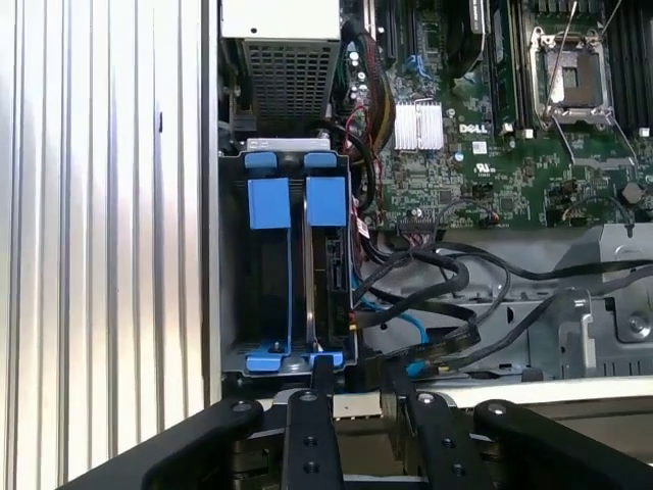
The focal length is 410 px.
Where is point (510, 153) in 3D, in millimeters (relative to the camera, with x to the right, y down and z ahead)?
(172, -90, 373)

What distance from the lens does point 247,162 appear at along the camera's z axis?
0.682ft

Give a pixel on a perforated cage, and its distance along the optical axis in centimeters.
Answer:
(294, 77), 24.8 centimeters

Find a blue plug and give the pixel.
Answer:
(413, 368)

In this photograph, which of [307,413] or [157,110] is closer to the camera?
[307,413]

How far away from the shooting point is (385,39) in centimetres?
36.7

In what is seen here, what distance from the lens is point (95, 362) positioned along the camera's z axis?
33.3 centimetres

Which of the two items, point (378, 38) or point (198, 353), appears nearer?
point (198, 353)

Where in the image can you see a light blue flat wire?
[423,334]

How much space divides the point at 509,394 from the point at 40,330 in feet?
1.154

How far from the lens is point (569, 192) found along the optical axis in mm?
369

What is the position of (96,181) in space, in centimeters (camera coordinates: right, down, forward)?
(-19.8, -6.0, 34.7)

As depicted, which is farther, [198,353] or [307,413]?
[198,353]

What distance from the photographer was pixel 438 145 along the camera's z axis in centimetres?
36.0

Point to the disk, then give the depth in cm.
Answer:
(332, 267), 21.4 cm

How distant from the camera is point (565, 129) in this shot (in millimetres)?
382

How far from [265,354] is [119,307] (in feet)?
0.645

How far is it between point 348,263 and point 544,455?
139 mm

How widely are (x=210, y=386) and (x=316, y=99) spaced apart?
19.7cm

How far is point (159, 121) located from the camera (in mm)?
360

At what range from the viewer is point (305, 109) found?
296mm
